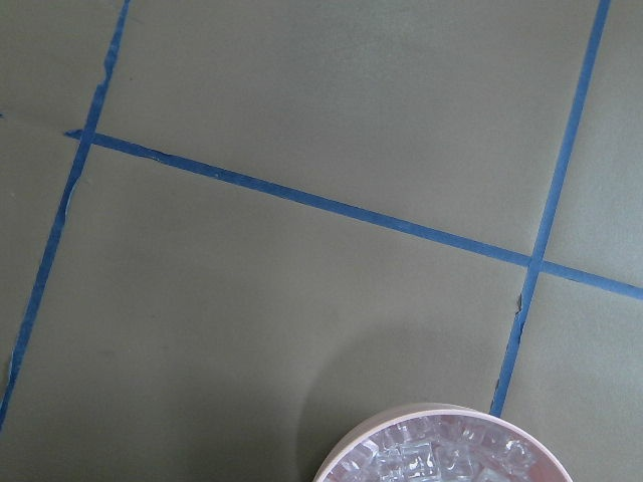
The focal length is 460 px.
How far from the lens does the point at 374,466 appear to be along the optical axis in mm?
346

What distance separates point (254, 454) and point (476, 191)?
0.980 ft

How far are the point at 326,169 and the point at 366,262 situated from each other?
89 millimetres

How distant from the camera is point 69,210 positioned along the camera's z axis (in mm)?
395

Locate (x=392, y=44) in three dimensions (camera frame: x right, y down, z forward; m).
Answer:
(0.062, -0.173, 0.411)

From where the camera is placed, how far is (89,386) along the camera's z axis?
0.392 metres

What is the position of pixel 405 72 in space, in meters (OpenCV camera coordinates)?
(0.073, -0.148, 0.411)

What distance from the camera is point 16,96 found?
1.295 feet

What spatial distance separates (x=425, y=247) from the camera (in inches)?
16.06

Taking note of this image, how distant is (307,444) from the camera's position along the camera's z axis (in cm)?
39.9

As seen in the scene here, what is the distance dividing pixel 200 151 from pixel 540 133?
301mm

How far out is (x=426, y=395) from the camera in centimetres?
40.5

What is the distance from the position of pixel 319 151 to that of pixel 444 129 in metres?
0.112

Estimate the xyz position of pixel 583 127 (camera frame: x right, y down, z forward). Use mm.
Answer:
(234, -101, 417)

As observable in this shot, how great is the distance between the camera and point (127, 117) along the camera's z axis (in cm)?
39.9

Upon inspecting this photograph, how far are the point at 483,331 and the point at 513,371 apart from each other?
0.044 meters

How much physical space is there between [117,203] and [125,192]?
12 mm

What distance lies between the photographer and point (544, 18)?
418mm
